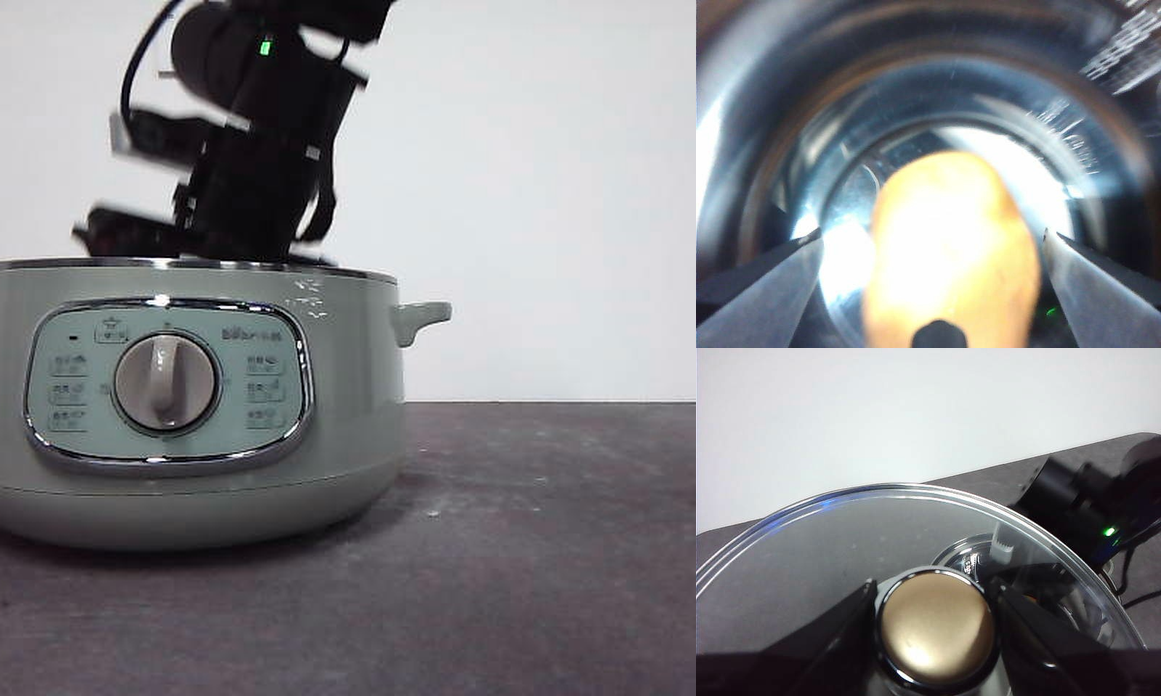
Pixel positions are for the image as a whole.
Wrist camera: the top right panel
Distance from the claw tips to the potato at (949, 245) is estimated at 0.030 m.
